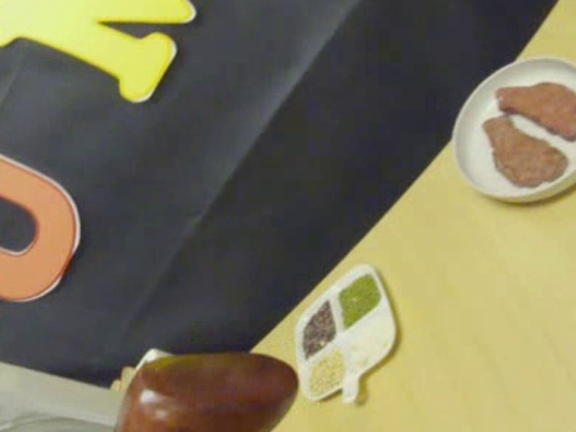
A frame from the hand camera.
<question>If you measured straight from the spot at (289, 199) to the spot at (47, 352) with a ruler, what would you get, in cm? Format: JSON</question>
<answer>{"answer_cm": 51.6}</answer>
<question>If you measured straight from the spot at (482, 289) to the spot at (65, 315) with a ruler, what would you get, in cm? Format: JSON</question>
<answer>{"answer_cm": 64.6}</answer>
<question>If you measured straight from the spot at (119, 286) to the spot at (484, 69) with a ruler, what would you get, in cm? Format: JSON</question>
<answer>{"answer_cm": 71.0}</answer>
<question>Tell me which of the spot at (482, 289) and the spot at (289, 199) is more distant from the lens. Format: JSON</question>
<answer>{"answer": "spot at (289, 199)"}</answer>
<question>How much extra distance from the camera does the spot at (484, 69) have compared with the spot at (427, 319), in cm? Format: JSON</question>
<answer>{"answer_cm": 14.3}</answer>
